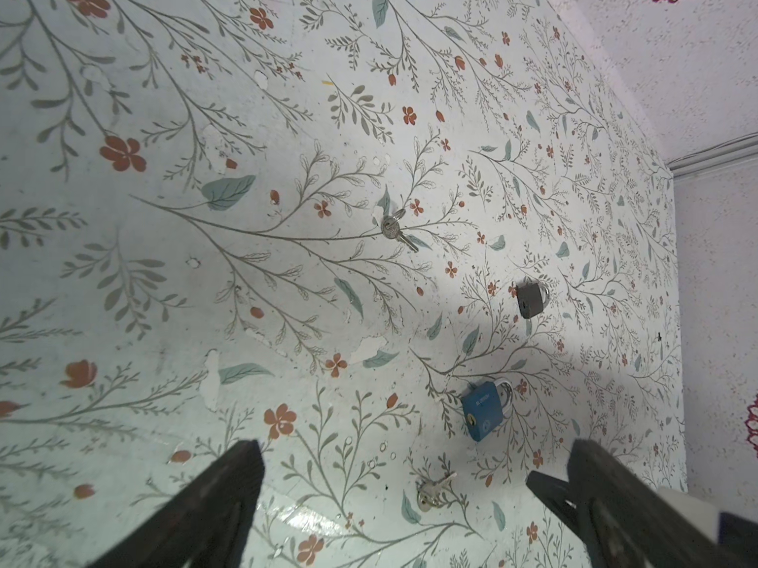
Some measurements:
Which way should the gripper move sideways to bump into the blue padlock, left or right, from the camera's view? right
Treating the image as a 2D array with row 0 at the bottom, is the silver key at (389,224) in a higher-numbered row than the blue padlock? yes
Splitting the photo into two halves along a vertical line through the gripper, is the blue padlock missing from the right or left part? left
